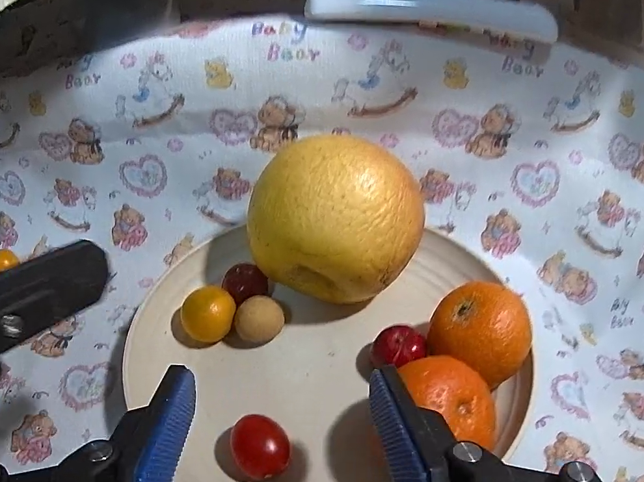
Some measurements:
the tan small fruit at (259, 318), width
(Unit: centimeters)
3 cm
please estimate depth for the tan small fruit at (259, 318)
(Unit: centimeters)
19 cm
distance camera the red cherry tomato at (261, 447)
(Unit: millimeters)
143 mm
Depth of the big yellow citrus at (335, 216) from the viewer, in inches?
7 in
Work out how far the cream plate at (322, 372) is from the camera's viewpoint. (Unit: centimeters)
19 cm
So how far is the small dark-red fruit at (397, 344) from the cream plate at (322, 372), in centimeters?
4 cm
